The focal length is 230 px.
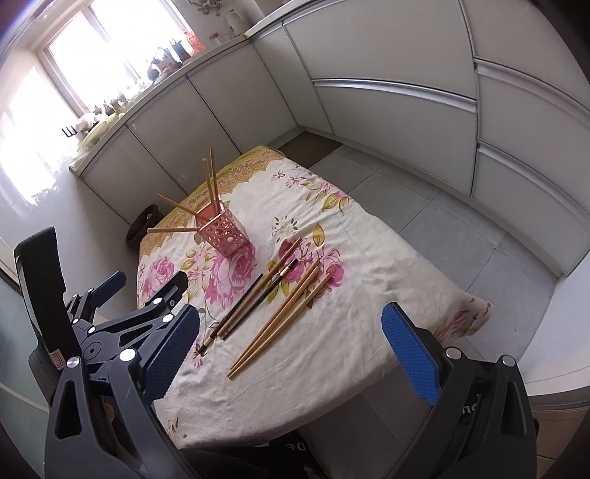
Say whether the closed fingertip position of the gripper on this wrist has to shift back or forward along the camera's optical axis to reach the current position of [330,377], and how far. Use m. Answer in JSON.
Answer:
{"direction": "forward", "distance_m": 0.134}

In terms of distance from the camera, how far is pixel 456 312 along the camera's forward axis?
0.797 ft

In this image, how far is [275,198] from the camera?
0.547m

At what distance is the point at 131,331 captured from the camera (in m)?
0.108

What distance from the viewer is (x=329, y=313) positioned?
0.323m

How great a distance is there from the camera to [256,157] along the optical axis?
721 millimetres

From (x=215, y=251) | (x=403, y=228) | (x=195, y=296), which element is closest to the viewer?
(x=195, y=296)

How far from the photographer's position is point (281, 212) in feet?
1.663

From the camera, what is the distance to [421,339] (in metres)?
0.076

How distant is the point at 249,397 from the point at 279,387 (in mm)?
54

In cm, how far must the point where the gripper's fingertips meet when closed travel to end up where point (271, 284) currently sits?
27.2

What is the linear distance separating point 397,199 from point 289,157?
2.382 feet

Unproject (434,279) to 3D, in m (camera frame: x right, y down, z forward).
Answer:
(0.203, 0.050, 0.273)

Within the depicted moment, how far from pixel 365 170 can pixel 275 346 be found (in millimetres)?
856

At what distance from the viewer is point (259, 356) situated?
1.066ft

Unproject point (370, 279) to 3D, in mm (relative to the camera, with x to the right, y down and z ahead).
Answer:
(118, 53, 323)

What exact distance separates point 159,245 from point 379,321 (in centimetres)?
69.0

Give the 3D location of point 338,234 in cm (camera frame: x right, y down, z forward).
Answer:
(8.5, -1.6, 39.7)

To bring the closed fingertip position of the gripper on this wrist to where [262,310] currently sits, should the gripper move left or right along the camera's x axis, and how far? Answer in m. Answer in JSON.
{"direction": "left", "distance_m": 0.050}

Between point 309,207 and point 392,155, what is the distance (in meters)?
0.538

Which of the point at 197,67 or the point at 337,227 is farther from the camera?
the point at 197,67

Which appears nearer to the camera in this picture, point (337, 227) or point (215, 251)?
point (337, 227)

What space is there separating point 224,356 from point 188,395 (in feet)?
0.385

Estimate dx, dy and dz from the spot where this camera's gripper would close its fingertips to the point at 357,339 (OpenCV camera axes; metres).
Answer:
(0.088, 0.093, 0.150)

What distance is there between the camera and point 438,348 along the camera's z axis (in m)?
0.070

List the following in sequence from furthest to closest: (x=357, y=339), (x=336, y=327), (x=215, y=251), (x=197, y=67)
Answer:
1. (x=197, y=67)
2. (x=215, y=251)
3. (x=336, y=327)
4. (x=357, y=339)

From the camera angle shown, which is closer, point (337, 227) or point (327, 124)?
point (337, 227)
